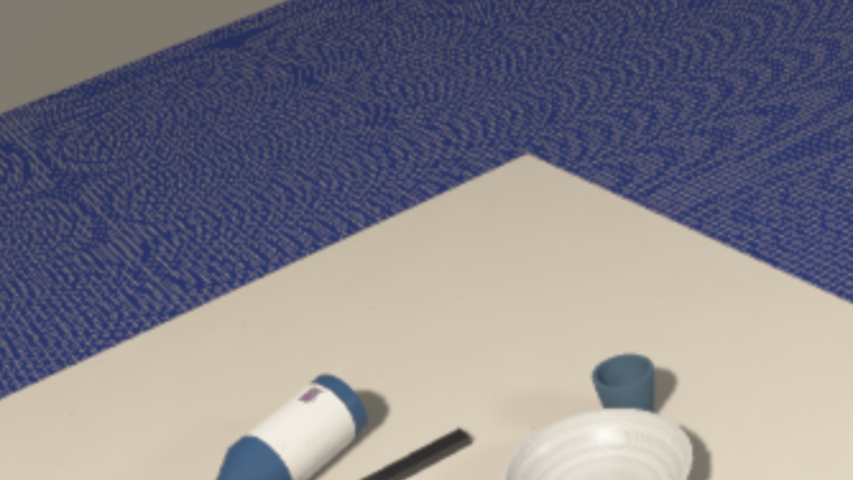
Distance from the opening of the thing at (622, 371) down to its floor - 3 cm
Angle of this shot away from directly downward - 64°
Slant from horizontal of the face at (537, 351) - 0°
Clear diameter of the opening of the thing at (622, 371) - 4 cm
